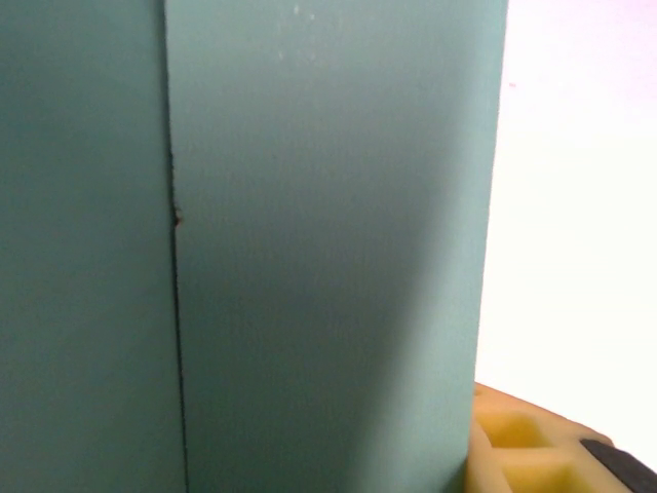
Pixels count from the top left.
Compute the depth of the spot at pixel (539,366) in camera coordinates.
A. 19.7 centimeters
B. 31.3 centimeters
A.
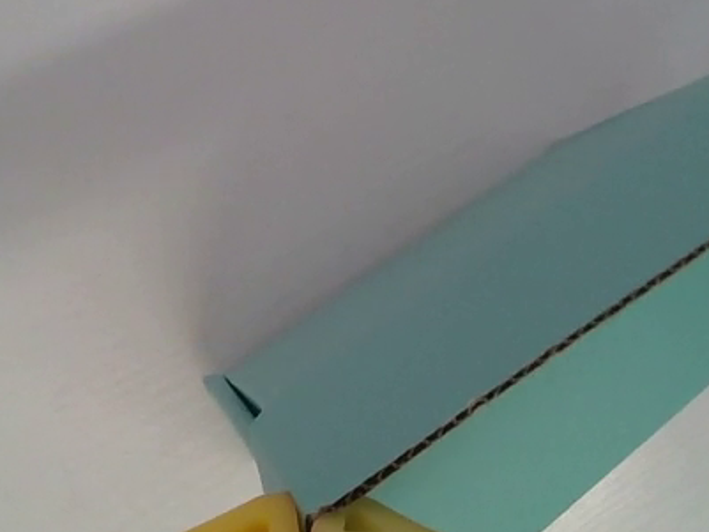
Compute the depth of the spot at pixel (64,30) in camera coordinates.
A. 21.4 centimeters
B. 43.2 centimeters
A.
